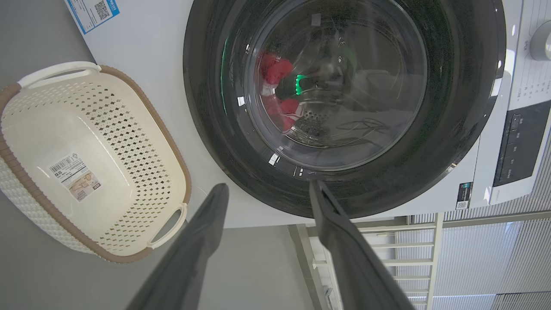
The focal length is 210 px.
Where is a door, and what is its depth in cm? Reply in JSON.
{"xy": [452, 129], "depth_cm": 30.3}
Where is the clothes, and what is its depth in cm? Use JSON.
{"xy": [278, 71], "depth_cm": 43.8}
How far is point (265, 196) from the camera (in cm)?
41.3
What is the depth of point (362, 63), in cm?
36.9
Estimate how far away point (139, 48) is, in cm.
37.9
